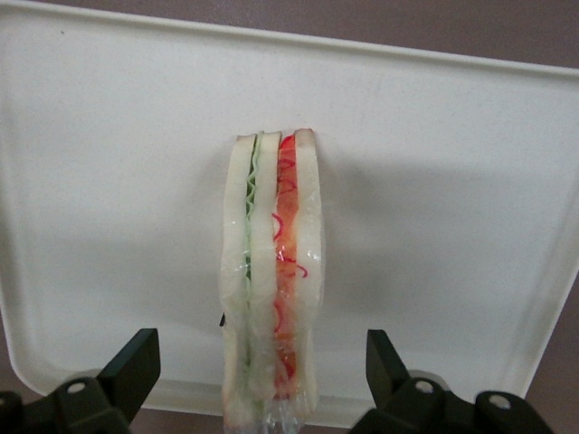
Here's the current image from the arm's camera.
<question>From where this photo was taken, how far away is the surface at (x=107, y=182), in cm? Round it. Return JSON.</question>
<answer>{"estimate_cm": 22}</answer>
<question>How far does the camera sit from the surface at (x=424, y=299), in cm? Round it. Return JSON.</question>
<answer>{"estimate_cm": 24}</answer>
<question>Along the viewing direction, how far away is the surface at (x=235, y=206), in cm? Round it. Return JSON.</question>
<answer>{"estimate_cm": 17}</answer>
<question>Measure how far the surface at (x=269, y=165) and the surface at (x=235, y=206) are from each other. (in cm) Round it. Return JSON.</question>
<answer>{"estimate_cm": 3}</answer>
